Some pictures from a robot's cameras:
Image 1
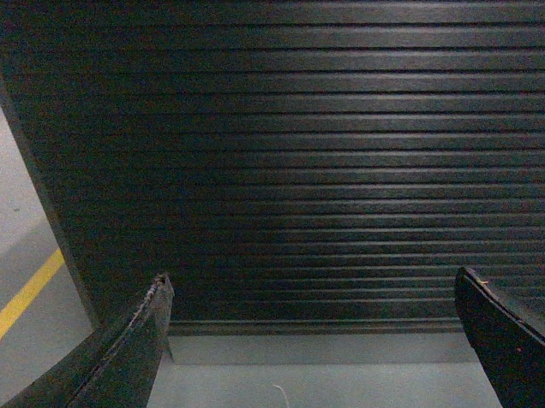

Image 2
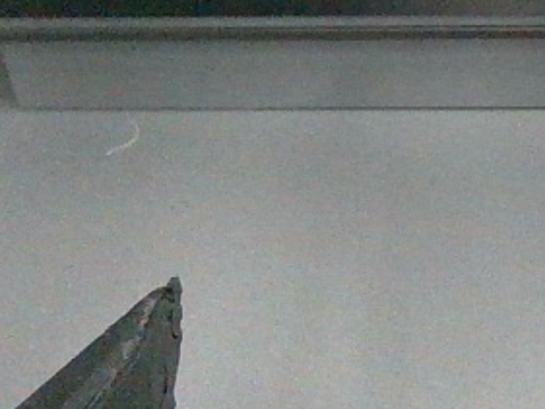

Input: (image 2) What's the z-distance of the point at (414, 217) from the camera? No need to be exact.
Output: 1052 mm
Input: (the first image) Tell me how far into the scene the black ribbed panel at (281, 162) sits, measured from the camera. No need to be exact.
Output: 411 mm
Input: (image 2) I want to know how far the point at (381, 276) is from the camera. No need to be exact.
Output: 965 mm
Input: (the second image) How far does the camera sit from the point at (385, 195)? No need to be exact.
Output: 1102 mm
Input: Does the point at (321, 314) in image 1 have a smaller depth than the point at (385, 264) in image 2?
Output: yes
